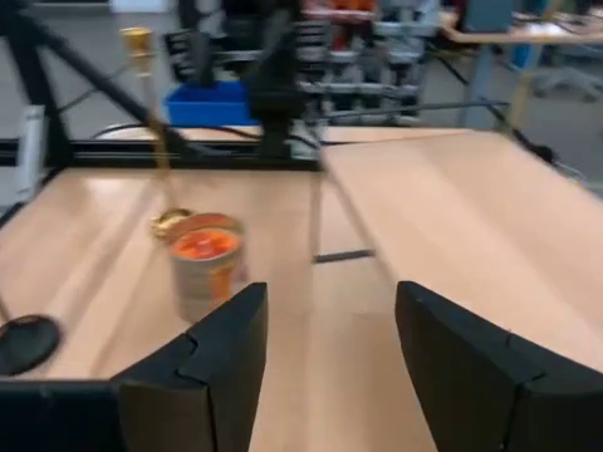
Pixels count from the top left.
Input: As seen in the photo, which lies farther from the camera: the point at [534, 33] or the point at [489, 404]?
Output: The more distant is the point at [534, 33].
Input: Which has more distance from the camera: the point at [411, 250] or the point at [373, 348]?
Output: Looks like the point at [373, 348].
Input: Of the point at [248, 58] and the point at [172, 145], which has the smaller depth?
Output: The point at [248, 58] is closer to the camera.
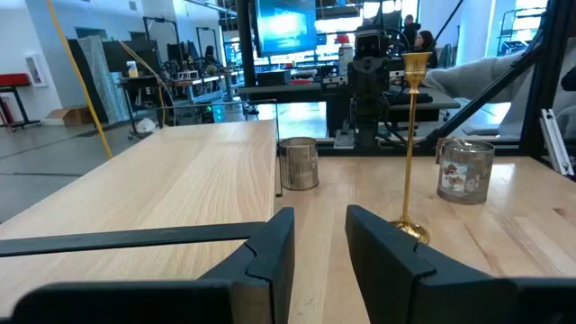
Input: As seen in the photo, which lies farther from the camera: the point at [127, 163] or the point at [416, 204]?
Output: The more distant is the point at [416, 204].
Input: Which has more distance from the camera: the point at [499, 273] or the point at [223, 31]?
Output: Looks like the point at [223, 31].
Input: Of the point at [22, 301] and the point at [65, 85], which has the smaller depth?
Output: The point at [22, 301] is closer to the camera.
